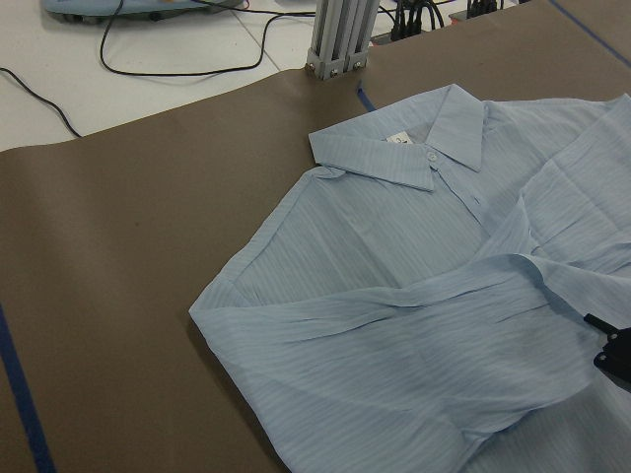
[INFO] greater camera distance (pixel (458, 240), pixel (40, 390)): pixel (458, 240)
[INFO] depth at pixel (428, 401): 348 millimeters
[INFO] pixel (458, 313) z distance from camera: 391 millimeters
